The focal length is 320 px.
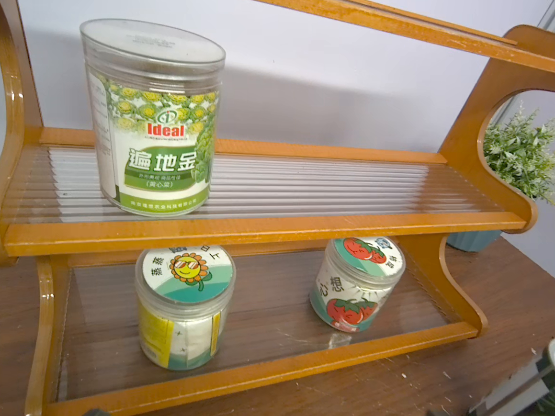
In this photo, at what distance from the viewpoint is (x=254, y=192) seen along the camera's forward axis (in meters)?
0.28

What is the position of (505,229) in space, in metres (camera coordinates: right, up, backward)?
(0.248, -0.023, -0.364)

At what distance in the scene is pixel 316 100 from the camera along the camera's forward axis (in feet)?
1.75

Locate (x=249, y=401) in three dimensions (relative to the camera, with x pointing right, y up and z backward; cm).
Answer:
(-2.7, -17.2, -29.4)

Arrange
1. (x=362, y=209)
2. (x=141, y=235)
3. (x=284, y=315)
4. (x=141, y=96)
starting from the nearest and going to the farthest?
(x=141, y=96) → (x=141, y=235) → (x=362, y=209) → (x=284, y=315)

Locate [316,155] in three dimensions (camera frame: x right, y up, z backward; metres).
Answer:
(0.043, 0.053, -0.369)

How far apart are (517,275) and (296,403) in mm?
483

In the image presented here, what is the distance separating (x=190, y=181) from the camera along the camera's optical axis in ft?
0.73

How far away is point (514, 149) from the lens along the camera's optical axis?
0.52 m

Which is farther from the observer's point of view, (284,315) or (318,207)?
(284,315)

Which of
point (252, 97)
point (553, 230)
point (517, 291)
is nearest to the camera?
point (252, 97)

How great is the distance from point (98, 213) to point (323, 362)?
0.24 m

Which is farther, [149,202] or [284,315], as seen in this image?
[284,315]

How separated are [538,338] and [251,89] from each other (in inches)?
20.57

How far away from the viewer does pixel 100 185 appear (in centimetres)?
23.6

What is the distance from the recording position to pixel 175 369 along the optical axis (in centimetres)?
28.6

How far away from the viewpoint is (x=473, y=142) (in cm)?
42.2

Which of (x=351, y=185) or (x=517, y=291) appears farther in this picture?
(x=517, y=291)

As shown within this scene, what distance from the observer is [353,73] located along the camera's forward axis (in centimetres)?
53.5

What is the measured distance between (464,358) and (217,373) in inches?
12.21

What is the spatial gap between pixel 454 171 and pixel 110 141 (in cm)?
41.2

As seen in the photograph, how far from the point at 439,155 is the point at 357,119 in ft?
0.57

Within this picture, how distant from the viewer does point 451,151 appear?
447mm
